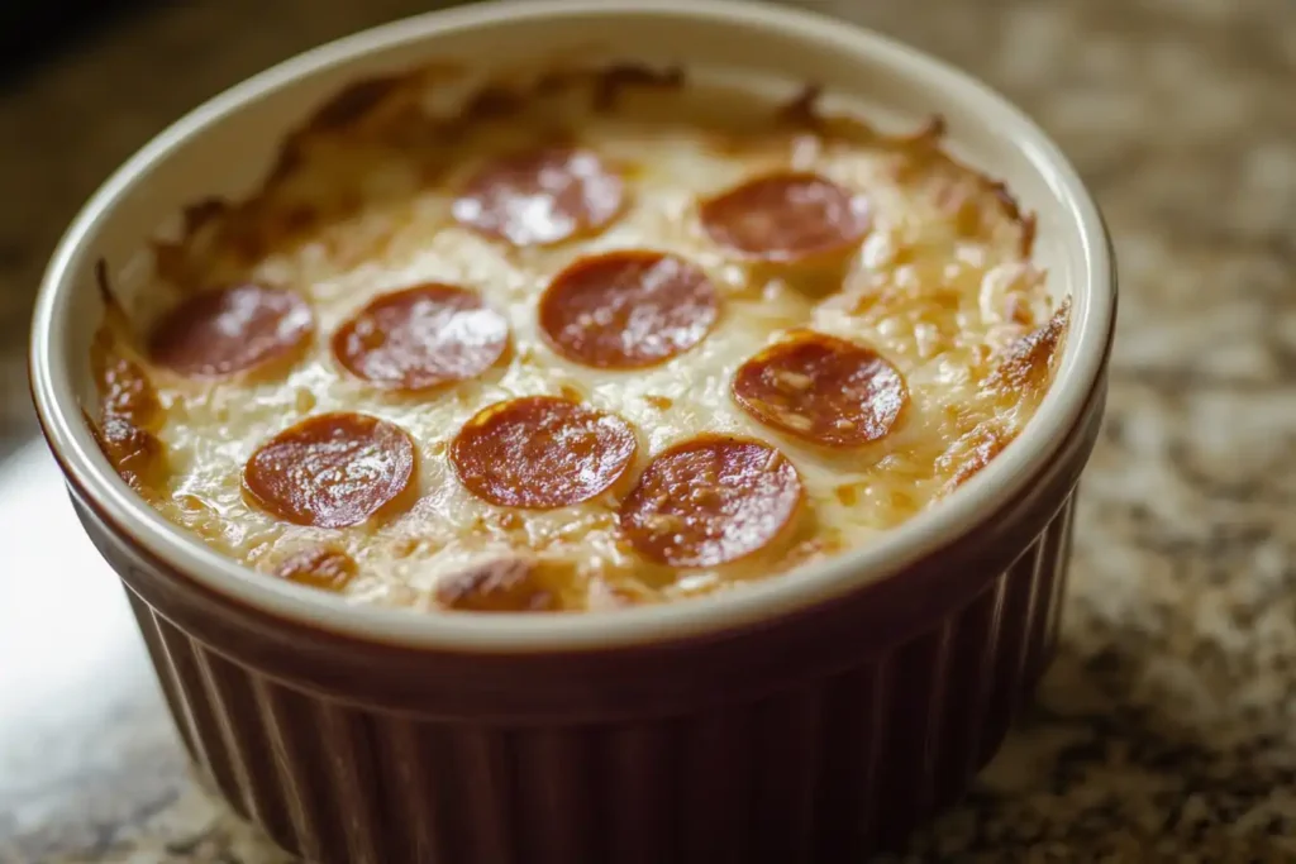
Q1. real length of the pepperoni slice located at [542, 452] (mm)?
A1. 29

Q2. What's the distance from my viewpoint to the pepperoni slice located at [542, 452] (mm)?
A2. 348

